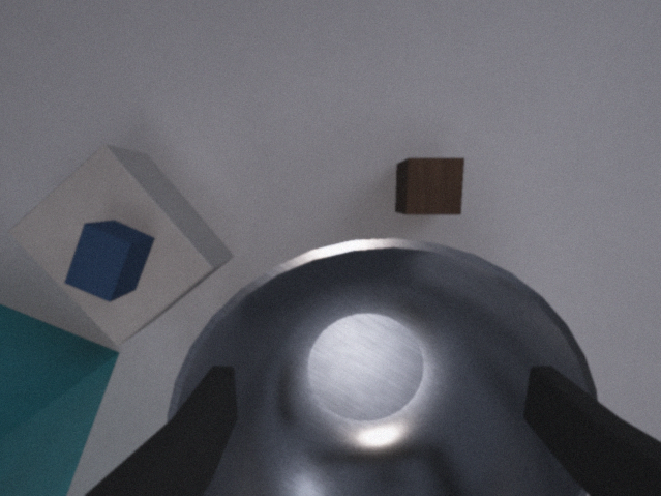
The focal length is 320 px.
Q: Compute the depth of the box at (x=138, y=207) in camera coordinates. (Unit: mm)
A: 139 mm
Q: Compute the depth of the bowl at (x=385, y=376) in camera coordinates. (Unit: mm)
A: 183 mm
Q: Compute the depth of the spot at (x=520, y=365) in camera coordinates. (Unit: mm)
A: 148 mm
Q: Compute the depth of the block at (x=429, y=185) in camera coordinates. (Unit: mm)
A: 144 mm
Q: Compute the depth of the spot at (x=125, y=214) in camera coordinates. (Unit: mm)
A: 139 mm
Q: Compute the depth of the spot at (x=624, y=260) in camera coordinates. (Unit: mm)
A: 175 mm
